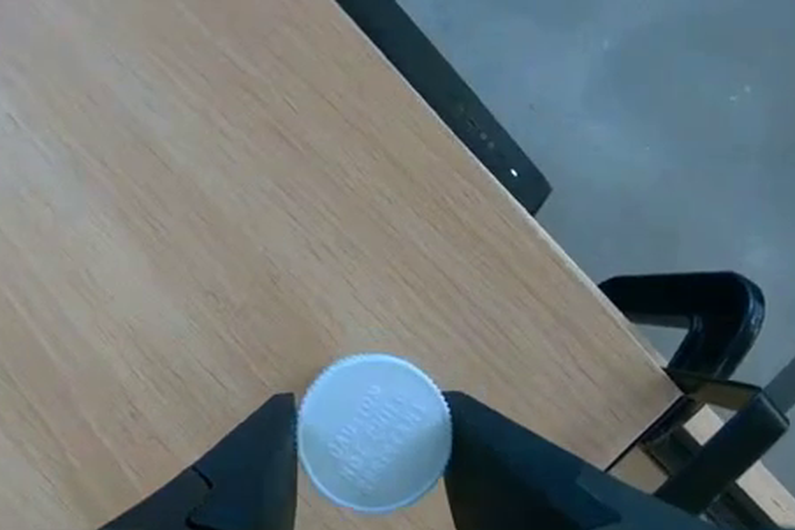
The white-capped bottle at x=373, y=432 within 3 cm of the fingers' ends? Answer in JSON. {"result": true}
